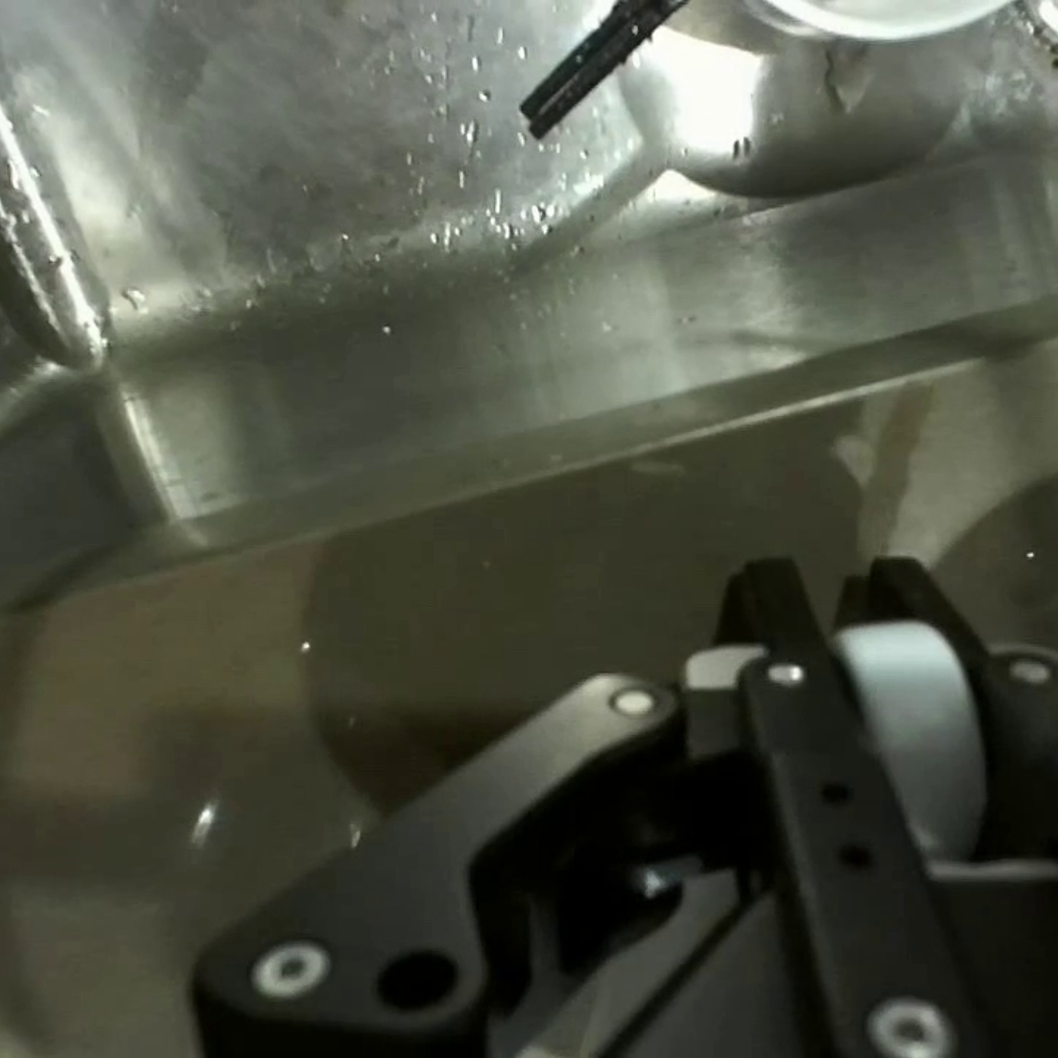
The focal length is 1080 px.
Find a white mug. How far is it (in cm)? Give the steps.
Pixel: (916, 733)
Opposite edges: (884, 622), (974, 847)
Size in pixels = sqrt((974 - 884)**2 + (847 - 622)**2) = 242 px
Physical size ~ 2.9 cm
Depth = focal length * physical size / size in pixels = 1080 * 2.9 / 242 = 12.9 cm
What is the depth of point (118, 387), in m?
0.325
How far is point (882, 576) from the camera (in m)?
0.161
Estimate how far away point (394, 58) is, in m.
0.312
